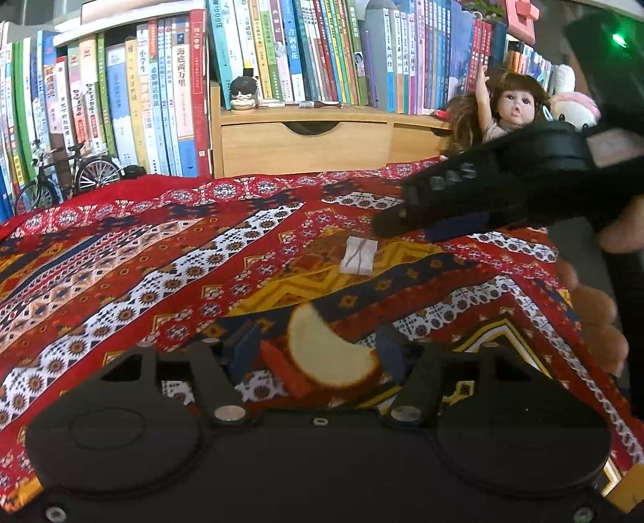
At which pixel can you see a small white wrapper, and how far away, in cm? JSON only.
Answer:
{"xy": [358, 255], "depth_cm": 25.4}

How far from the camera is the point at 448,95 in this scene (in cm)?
46.6

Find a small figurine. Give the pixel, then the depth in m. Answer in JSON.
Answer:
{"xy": [243, 94], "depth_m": 0.332}

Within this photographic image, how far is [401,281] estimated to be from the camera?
0.238 metres

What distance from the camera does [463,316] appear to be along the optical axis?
21.0cm

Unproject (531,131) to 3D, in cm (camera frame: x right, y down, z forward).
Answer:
(7.5, -4.4, 8.1)

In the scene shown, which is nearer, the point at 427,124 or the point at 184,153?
the point at 184,153

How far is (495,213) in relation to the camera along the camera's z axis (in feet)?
0.357

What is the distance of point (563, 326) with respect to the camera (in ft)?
0.667

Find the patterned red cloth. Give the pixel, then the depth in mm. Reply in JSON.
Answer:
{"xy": [160, 250], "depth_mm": 252}

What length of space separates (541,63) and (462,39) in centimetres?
19.3

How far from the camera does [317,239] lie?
0.284m

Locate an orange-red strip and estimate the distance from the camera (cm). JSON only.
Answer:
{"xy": [285, 371], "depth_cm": 16.7}

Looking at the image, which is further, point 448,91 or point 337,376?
point 448,91

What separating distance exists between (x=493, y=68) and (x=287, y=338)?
22.72 inches

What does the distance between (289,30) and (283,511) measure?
476mm

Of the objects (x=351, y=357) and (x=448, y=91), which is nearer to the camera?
(x=351, y=357)

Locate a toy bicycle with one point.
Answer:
(65,177)

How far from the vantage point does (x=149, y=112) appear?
1.044ft

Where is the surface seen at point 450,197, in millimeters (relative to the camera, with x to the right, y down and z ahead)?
(53, -23, 113)

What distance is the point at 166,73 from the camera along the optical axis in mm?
297

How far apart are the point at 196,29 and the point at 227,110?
0.121 m
